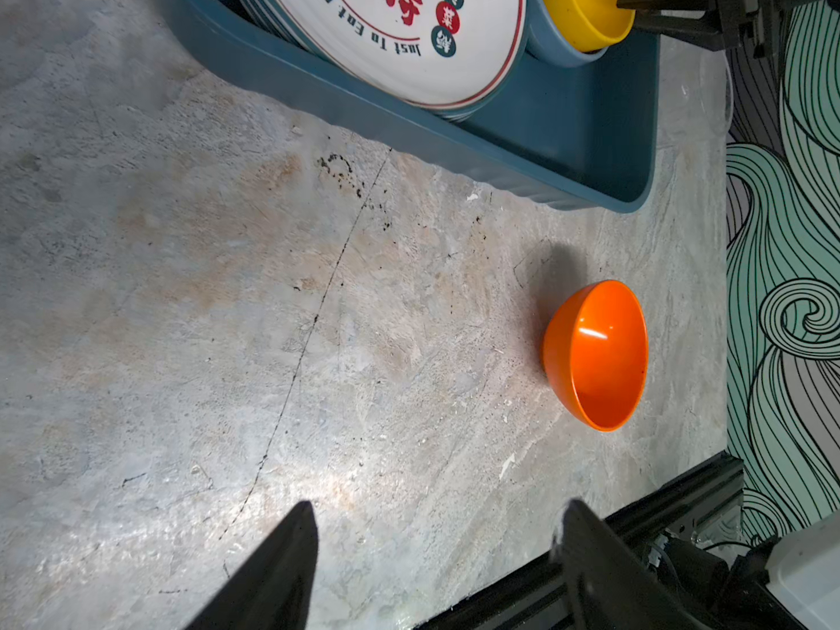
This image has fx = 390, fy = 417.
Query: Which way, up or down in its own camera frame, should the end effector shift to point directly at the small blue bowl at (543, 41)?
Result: Up.
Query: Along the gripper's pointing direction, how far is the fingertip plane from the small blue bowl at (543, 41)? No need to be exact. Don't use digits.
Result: Twenty-eight centimetres.
